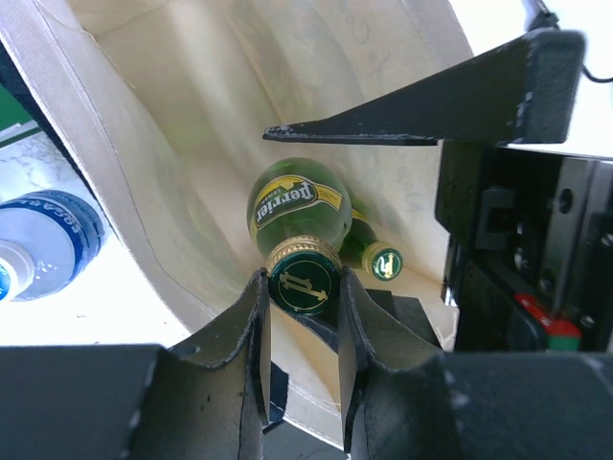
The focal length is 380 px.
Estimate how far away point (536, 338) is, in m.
0.091
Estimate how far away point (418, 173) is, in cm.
25.3
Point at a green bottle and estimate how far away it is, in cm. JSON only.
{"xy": [362, 251], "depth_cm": 28.6}
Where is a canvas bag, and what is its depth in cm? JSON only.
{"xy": [160, 93], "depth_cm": 36.2}
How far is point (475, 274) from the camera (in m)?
0.126
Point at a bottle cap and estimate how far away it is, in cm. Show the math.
Pixel: (303, 265)
Edges: (304, 236), (304, 314)
Span in pixels = 314 - 236 = 78 px
Real span ~ 2.8 cm
Depth = focal length * real span / span in pixels = 380 * 2.8 / 78 = 13.6 cm
